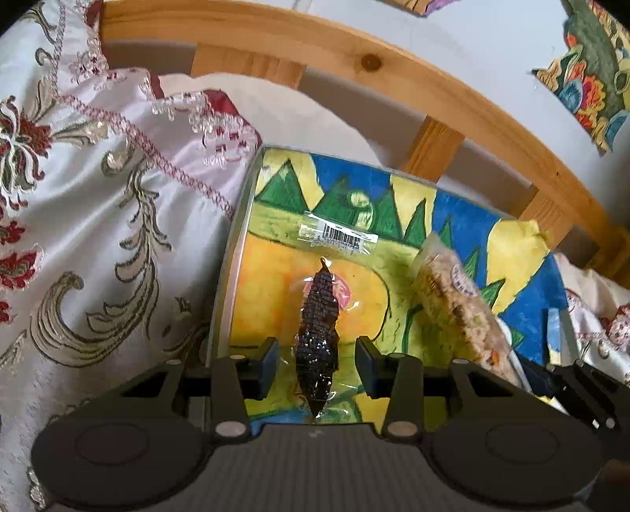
how wide the dark dried snack at (317, 338) is?
A: 6.7 centimeters
B: 3.9 centimeters
C: 2.2 centimeters
=> C
depth of the white floral brocade cover at (98, 220)
A: 13.9 centimeters
B: 29.8 centimeters
=> A
Roughly how far is the painted board at (452, 220) from the white pillow at (275, 102) in the actual scene?
A: 21.0 centimeters
B: 13.3 centimeters
C: 8.5 centimeters
D: 5.4 centimeters
=> A
Compare the depth of the dark dried snack at (317, 338) and the painted board at (452, 220). Which is farther?
A: the dark dried snack
B: the painted board
=> B
